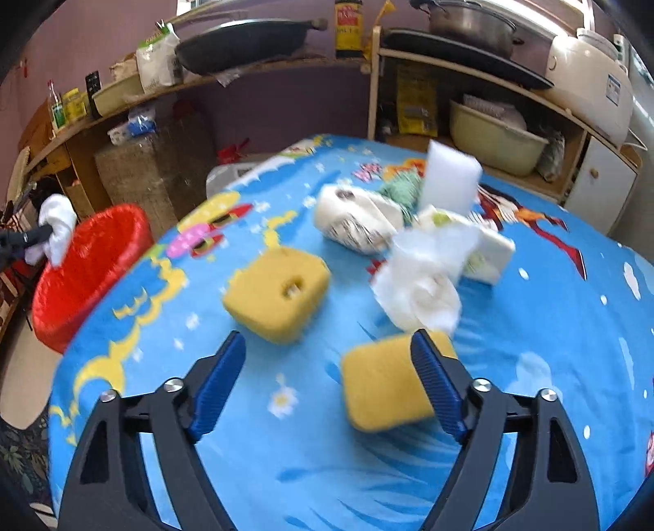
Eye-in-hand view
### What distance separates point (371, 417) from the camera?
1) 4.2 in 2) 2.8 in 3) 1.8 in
1) 4.2 in

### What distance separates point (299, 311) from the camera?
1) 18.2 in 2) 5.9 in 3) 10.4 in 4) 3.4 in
2) 5.9 in

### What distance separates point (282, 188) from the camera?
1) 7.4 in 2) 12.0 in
2) 12.0 in

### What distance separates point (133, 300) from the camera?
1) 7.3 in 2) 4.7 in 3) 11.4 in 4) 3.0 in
1) 7.3 in

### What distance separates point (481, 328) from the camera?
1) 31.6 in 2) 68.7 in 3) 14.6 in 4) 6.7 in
4) 6.7 in

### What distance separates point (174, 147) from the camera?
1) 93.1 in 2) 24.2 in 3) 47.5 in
2) 24.2 in

